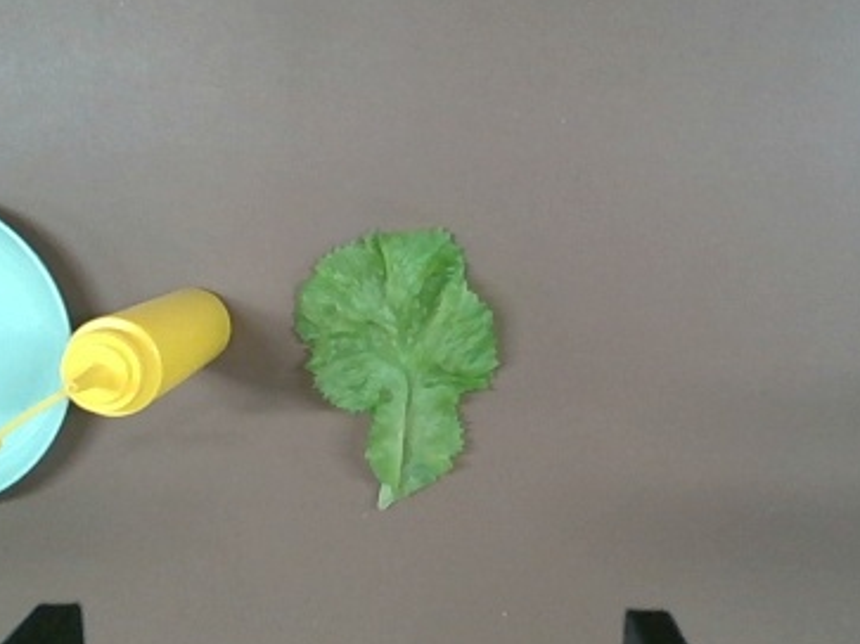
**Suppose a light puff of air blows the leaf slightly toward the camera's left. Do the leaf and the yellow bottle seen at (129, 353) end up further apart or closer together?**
Closer together

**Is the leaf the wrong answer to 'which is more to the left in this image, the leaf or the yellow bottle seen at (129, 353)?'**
Yes

